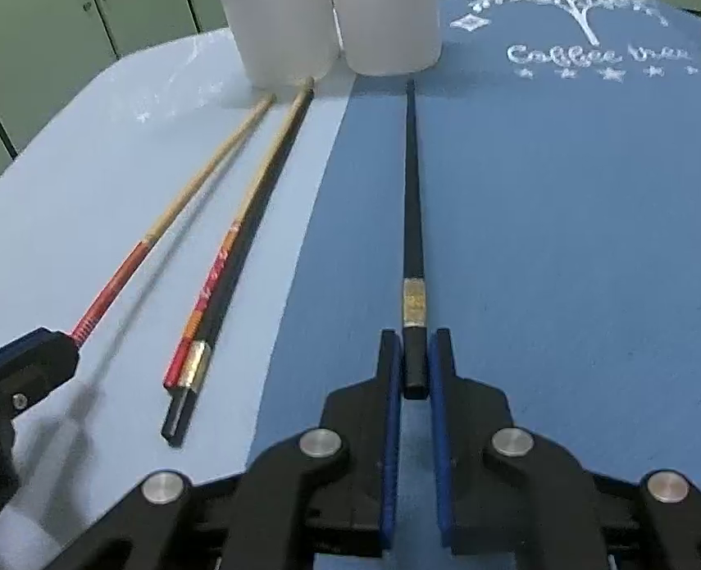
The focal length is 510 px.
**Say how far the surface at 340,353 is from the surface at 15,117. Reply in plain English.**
They're about 60.8in apart.

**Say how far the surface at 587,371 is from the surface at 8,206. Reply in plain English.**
They're about 15.6in apart.

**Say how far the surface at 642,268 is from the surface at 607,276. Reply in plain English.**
They're about 0.6in apart.

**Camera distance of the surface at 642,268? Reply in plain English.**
The surface at 642,268 sits about 6.6in away.

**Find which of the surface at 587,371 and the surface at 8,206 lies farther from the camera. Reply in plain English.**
Farther: the surface at 8,206

